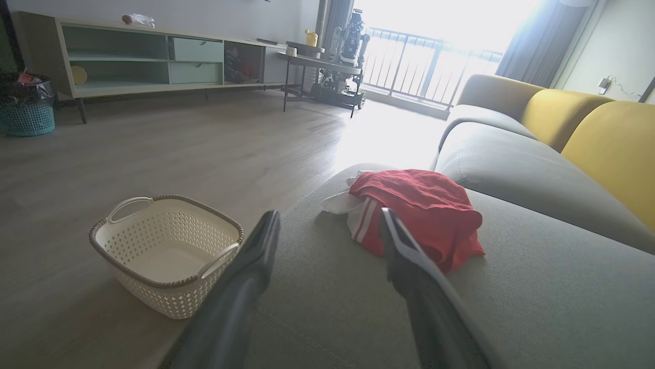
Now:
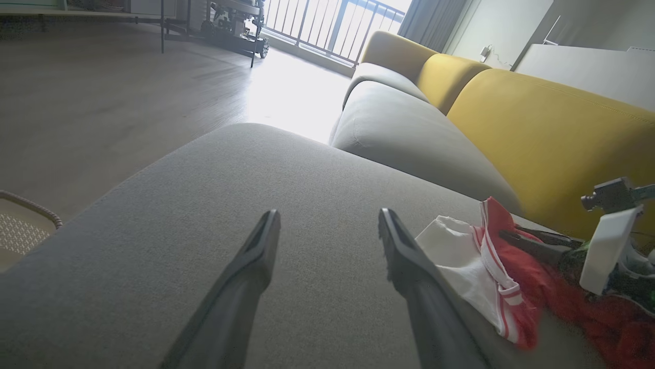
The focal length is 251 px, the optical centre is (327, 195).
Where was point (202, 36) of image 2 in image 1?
[311, 96]
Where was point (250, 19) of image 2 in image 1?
[351, 78]
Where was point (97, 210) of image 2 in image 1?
[299, 213]
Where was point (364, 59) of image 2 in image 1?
[460, 101]
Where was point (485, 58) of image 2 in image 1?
[605, 90]
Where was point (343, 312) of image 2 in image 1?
[476, 295]
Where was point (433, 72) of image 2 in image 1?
[540, 109]
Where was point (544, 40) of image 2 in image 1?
out of view
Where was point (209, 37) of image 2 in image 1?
[317, 95]
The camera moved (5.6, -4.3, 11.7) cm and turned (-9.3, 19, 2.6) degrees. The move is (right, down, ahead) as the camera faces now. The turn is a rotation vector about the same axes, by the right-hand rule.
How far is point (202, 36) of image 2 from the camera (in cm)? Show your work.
In image 1: (311, 96)
Lens distortion: small
With the camera's turn undone = (311, 96) rotated by (9.3, -19, -2.6) degrees = (210, 36)
Parallax in x = 210 - 202 = 8 px, too small to triangulate
Estimated depth ≈ 248.2 cm
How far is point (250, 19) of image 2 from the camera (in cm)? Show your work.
In image 1: (351, 78)
Lens distortion: small
With the camera's turn undone = (351, 78) rotated by (9.3, -19, -2.6) degrees = (257, 20)
Parallax in x = 257 - 250 = 7 px, too small to triangulate
Estimated depth ≈ 258.0 cm
